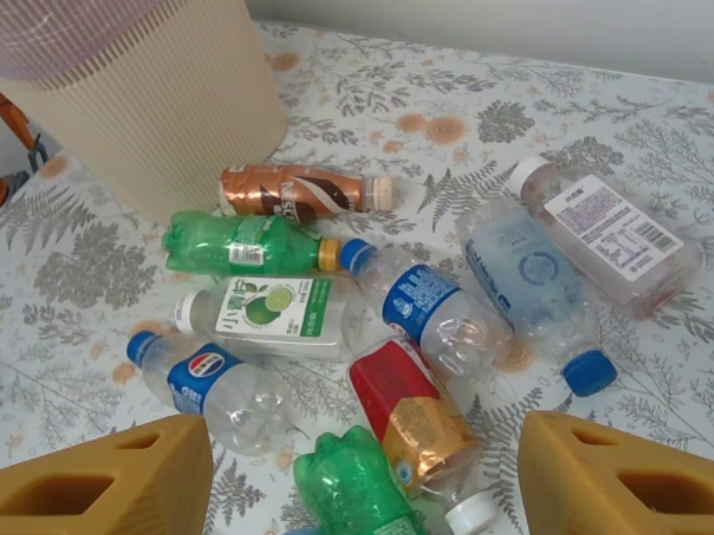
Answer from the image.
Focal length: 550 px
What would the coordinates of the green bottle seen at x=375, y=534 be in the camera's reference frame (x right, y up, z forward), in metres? [0.008, -0.170, 0.316]
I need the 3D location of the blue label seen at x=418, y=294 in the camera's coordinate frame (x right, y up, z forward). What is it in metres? [0.041, -0.039, 0.405]
